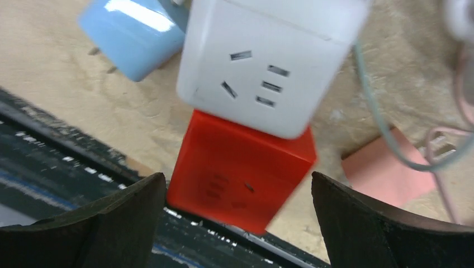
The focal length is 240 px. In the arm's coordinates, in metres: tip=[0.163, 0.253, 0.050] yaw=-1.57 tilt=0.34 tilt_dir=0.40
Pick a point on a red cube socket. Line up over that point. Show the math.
Red cube socket: pixel (242, 167)
Where the gripper would land: (238, 180)
Offset right in the image ~ 0.007 m
Offset up in the image ~ 0.029 m
Image right, in the arm's axes = (cos(yaw), sin(yaw)) = (cos(-1.57), sin(-1.57)) = (0.001, -1.000)
Image up, in the arm's axes = (-sin(yaw), cos(yaw)) = (1.000, 0.001)
Move = offset right * image right + offset up * image up = 0.007 * (0.001, -1.000) + 0.029 * (1.000, 0.001) = (0.029, -0.007) m
Goal = tip + move = (0.163, 0.253) + (0.029, -0.007) = (0.192, 0.246) m
Distance to move = sqrt(0.029**2 + (-0.007)**2) = 0.030 m
Lined up before moving (within 0.02 m)? 0.030 >= 0.02, so no
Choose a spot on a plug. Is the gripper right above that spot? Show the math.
Plug: pixel (267, 47)
Where the gripper would land: (238, 180)
Offset right in the image ~ 0.015 m
Offset up in the image ~ 0.081 m
Image right, in the arm's axes = (cos(yaw), sin(yaw)) = (cos(-1.57), sin(-1.57)) = (0.001, -1.000)
Image up, in the arm's axes = (-sin(yaw), cos(yaw)) = (1.000, 0.001)
Move = offset right * image right + offset up * image up = 0.015 * (0.001, -1.000) + 0.081 * (1.000, 0.001) = (0.081, -0.015) m
Goal = tip + move = (0.163, 0.253) + (0.081, -0.015) = (0.244, 0.238) m
Distance to move = sqrt(0.081**2 + (-0.015)**2) = 0.082 m
Lined up (within 0.02 m)? 0.082 >= 0.02, so no
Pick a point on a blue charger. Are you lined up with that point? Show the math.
Blue charger: pixel (135, 29)
Where the gripper would land: (238, 180)
Offset right in the image ~ -0.048 m
Offset up in the image ~ 0.084 m
Image right, in the arm's axes = (cos(yaw), sin(yaw)) = (cos(-1.57), sin(-1.57)) = (0.001, -1.000)
Image up, in the arm's axes = (-sin(yaw), cos(yaw)) = (1.000, 0.001)
Move = offset right * image right + offset up * image up = -0.048 * (0.001, -1.000) + 0.084 * (1.000, 0.001) = (0.084, 0.048) m
Goal = tip + move = (0.163, 0.253) + (0.084, 0.048) = (0.247, 0.301) m
Distance to move = sqrt(0.084**2 + 0.048**2) = 0.097 m
Lined up (within 0.02 m)? 0.097 >= 0.02, so no
